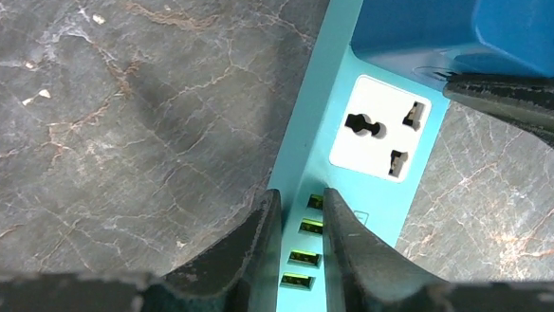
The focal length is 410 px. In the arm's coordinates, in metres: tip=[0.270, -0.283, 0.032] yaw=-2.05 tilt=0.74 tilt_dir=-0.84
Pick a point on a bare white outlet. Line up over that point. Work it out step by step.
Bare white outlet: pixel (380, 128)
Going straight down, the gripper lands at: (300, 199)
Error right in the image ≈ 0.030 m
Error up in the image ≈ 0.026 m
Image right, in the arm's axes = (cos(yaw), sin(yaw)) = (cos(-2.05), sin(-2.05)) = (-0.461, -0.887)
Image up, in the arm's axes = (-sin(yaw), cos(yaw)) = (0.887, -0.461)
Move = error right × image right + error up × image up = 0.030 × (-0.461, -0.887) + 0.026 × (0.887, -0.461) = (0.009, -0.039) m
New position = tip + move = (0.270, -0.283) + (0.009, -0.039) = (0.279, -0.322) m
Distance to move = √(0.009² + (-0.039)²) = 0.040 m
Lined up before moving (within 0.02 m)? 0.040 ≥ 0.02, so no
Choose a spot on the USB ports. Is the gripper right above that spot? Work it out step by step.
USB ports: pixel (304, 258)
Going straight down, the gripper lands at: (300, 199)
Error right in the image ≈ 0.002 m
Error up in the image ≈ -0.023 m
Image right, in the arm's axes = (cos(yaw), sin(yaw)) = (cos(-2.05), sin(-2.05)) = (-0.461, -0.887)
Image up, in the arm's axes = (-sin(yaw), cos(yaw)) = (0.887, -0.461)
Move = error right × image right + error up × image up = 0.002 × (-0.461, -0.887) + (-0.023) × (0.887, -0.461) = (-0.021, 0.009) m
New position = tip + move = (0.270, -0.283) + (-0.021, 0.009) = (0.249, -0.274) m
Distance to move = √((-0.021)² + 0.009²) = 0.023 m
Lined up (within 0.02 m)? 0.023 ≥ 0.02, so no
